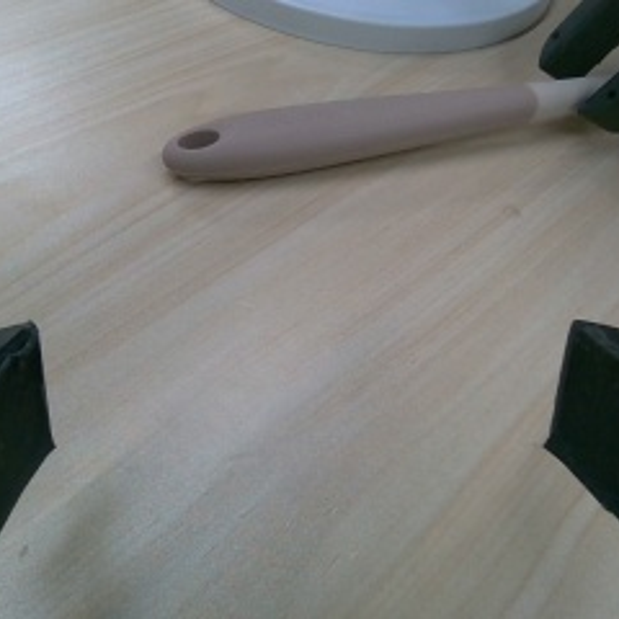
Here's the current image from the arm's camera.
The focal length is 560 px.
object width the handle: 1.9 cm
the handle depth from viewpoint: 17.9 cm
